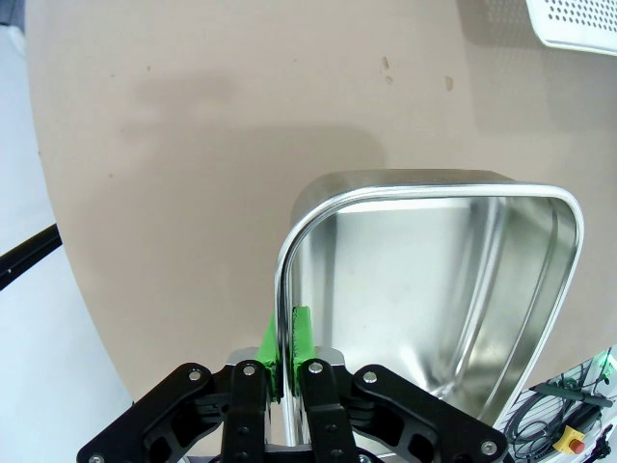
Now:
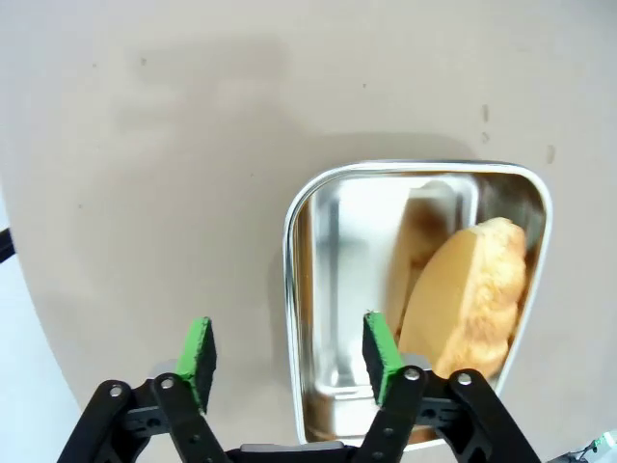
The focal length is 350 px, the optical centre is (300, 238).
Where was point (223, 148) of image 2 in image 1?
[208, 116]
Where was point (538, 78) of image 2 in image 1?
[426, 30]
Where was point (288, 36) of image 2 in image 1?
[240, 37]
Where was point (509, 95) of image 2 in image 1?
[403, 47]
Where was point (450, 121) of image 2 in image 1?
[360, 72]
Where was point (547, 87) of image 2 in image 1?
[434, 34]
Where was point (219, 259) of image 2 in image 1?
[214, 196]
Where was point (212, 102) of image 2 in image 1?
[197, 87]
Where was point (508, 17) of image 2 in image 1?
out of view
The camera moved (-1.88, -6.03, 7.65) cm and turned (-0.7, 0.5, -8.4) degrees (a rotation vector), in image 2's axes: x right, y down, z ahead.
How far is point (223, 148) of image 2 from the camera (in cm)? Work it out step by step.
In image 1: (208, 116)
Lens distortion: too large to triangulate
Depth ≈ 17.8 cm
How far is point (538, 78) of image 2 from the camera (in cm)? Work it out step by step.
In image 1: (426, 30)
Lens distortion: too large to triangulate
Depth ≈ 16.0 cm
